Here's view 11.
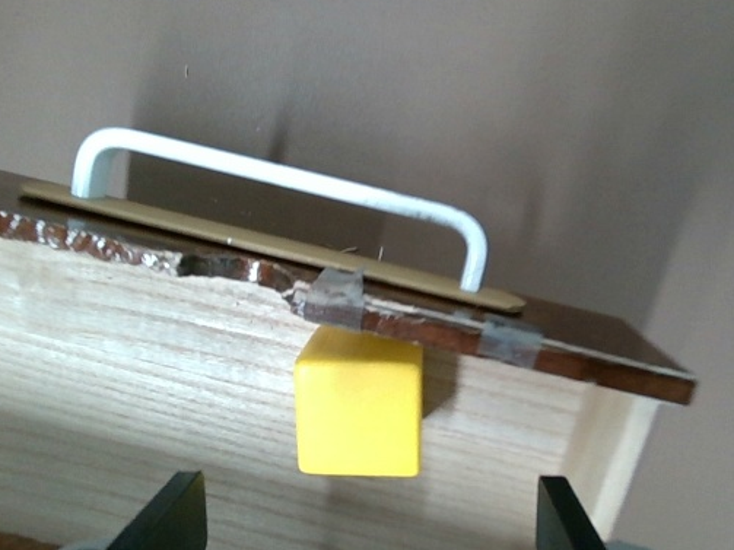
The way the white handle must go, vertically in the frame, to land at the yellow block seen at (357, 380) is down.
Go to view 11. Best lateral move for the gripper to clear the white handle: right.
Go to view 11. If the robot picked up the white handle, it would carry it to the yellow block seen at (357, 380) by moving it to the right in the frame.
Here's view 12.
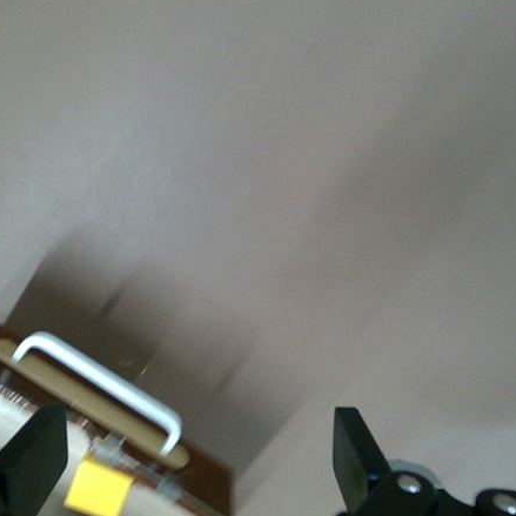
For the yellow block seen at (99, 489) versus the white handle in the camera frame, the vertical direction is down.
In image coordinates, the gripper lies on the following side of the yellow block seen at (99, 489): right.
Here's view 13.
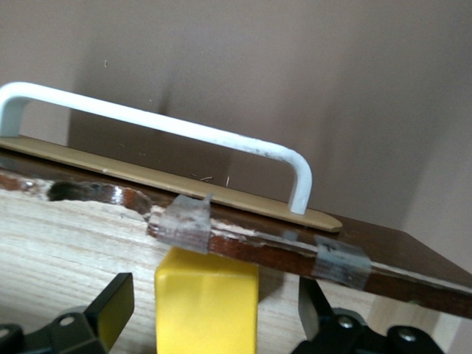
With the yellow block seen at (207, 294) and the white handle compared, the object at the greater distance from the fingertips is the white handle.
